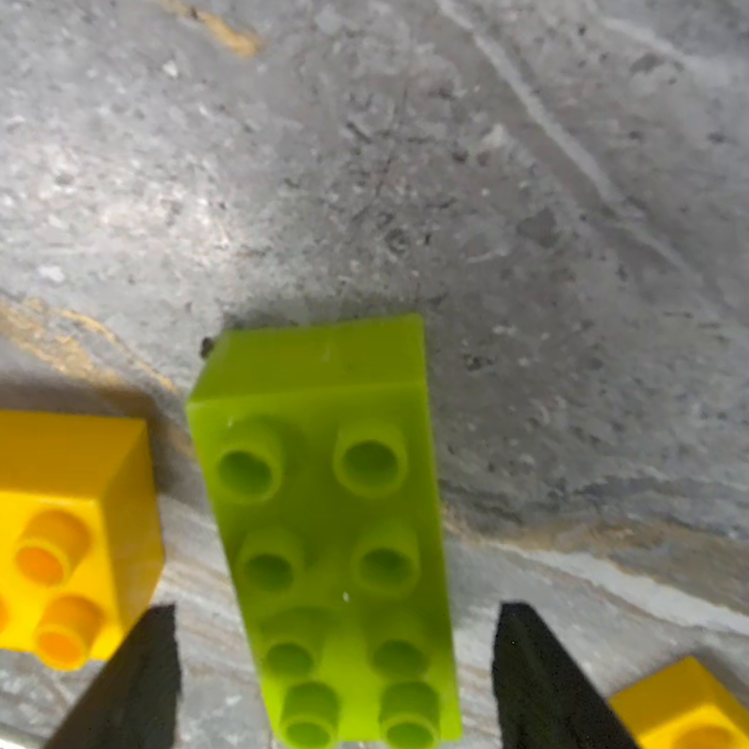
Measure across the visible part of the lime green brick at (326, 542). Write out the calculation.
Actual size ≈ 3.0 cm
Edges: (227, 552), (440, 532)
Size in the image = √((440 - 227)² + (552 - 532)²) = 214 px
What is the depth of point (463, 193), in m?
0.090
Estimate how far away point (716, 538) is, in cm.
10.7
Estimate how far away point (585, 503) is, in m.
0.107
